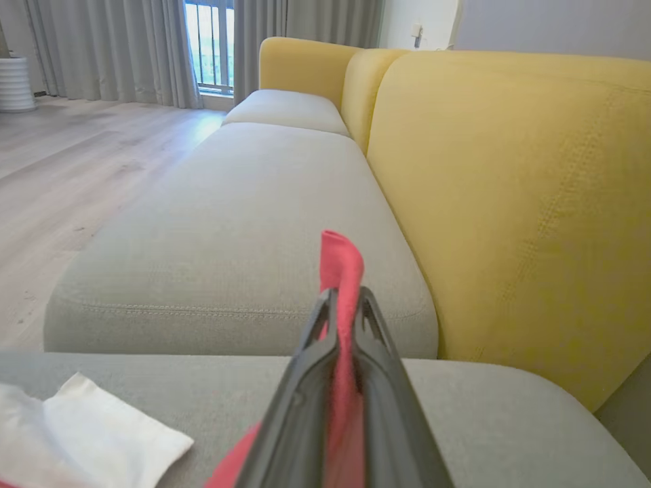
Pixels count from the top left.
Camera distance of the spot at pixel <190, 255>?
49 centimeters
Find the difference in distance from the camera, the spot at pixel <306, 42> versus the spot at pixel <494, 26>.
126 centimeters
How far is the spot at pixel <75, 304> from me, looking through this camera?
43 centimeters
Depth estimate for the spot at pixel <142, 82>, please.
320 centimeters
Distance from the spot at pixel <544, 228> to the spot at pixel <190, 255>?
46 centimeters
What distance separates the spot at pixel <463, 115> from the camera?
56 centimeters
